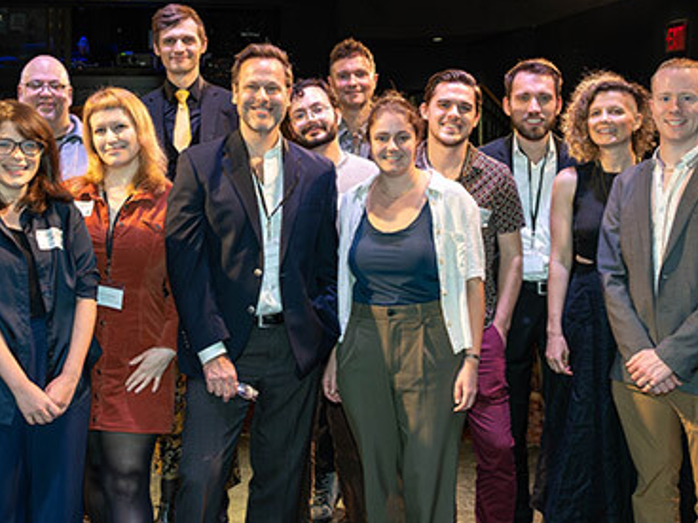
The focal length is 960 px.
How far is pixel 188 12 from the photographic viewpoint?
4.23 m

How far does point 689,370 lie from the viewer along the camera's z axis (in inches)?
130

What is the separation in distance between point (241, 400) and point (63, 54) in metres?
11.0

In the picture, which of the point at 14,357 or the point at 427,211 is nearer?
the point at 14,357

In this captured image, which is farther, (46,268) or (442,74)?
(442,74)

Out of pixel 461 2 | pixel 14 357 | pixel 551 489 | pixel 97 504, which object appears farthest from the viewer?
pixel 461 2

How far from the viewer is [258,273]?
10.4 ft

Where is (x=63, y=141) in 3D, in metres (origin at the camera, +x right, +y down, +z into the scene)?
(-1.25, -0.53, 4.11)

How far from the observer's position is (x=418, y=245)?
3299mm

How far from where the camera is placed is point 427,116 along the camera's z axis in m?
3.88

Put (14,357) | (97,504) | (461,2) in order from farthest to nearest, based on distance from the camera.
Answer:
(461,2) > (97,504) > (14,357)

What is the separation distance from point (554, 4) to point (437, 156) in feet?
32.6

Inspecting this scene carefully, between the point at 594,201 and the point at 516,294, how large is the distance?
45 centimetres

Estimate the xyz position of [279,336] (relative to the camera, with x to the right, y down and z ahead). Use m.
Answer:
(-0.23, 0.25, 3.22)

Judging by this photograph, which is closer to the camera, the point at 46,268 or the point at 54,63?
the point at 46,268

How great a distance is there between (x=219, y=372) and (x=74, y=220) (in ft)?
2.19

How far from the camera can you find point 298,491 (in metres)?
3.37

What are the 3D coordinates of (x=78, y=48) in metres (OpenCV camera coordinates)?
(-3.74, -2.96, 13.07)

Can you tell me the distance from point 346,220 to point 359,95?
114 cm

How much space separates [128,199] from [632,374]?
5.97 ft

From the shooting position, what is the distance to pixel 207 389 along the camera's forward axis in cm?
312

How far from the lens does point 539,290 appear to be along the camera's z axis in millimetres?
3980

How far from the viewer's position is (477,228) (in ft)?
11.2
